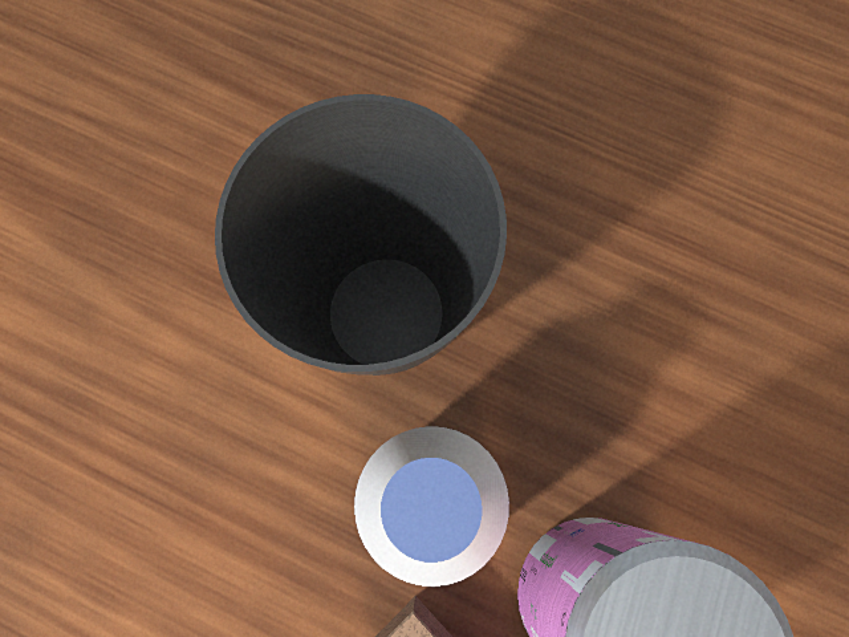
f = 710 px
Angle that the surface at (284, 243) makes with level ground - 82°
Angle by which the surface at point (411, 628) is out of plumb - 89°
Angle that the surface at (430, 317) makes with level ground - 0°
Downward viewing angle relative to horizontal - 78°
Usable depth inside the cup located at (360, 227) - 12.0cm
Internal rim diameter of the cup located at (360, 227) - 8.6cm
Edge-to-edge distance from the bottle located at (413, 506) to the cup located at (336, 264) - 2.1cm
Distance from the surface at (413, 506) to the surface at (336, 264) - 14.5cm
